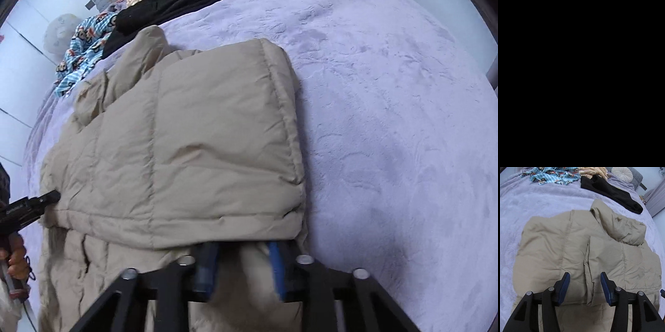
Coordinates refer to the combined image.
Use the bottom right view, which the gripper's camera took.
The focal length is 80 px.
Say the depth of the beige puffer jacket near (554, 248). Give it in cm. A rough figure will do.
I'd say 14cm.
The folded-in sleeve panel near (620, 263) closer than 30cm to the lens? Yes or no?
yes
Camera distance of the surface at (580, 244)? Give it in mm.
I'd say 159mm.
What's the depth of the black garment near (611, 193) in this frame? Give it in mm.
372mm, roughly.
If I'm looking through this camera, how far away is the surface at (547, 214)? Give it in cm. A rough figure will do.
I'd estimate 21cm.
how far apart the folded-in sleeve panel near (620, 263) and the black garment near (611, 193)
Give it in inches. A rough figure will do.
roughly 17in
